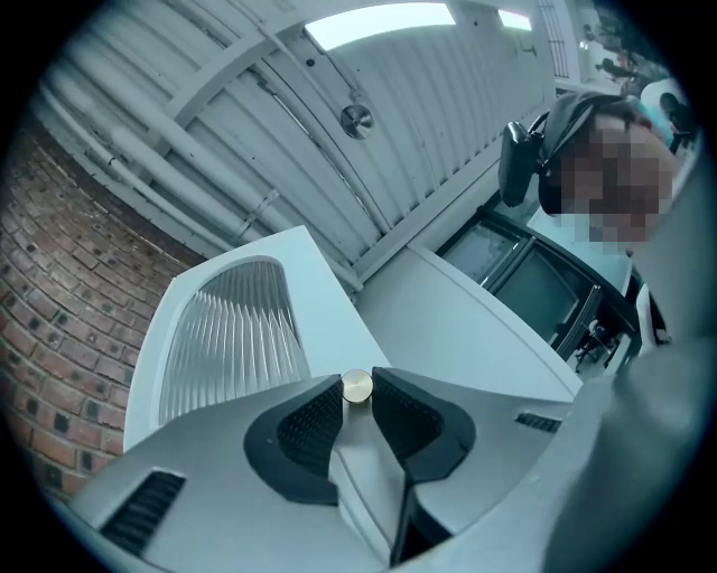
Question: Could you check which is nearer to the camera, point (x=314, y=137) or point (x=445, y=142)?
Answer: point (x=314, y=137)

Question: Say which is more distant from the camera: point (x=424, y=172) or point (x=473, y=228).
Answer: point (x=473, y=228)

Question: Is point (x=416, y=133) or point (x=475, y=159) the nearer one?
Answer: point (x=416, y=133)

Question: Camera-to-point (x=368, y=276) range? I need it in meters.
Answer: 1.67 m

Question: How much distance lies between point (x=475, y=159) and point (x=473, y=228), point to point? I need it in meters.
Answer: 0.91 m

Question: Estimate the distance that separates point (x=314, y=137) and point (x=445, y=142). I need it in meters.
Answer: 1.32 m

